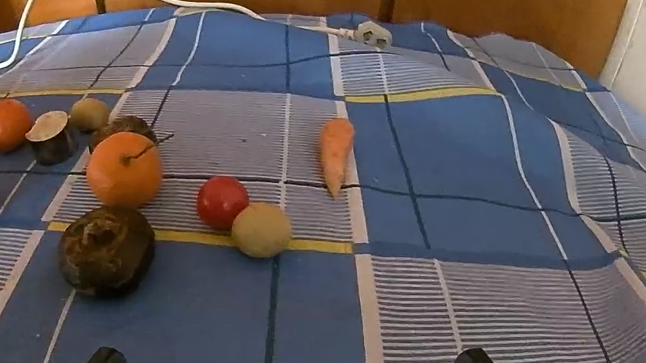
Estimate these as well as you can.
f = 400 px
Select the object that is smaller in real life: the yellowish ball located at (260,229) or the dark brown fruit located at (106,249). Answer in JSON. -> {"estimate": "yellowish ball"}
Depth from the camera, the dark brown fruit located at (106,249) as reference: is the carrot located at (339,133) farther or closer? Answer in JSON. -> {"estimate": "farther"}
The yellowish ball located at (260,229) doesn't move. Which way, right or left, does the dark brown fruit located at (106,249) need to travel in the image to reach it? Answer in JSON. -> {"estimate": "right"}
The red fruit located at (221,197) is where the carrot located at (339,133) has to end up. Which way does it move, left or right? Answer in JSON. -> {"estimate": "left"}
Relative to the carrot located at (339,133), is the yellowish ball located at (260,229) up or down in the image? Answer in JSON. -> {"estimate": "down"}
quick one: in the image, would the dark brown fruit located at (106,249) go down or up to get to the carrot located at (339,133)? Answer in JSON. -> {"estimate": "up"}
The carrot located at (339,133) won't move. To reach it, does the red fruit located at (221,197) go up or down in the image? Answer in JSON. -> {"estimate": "up"}
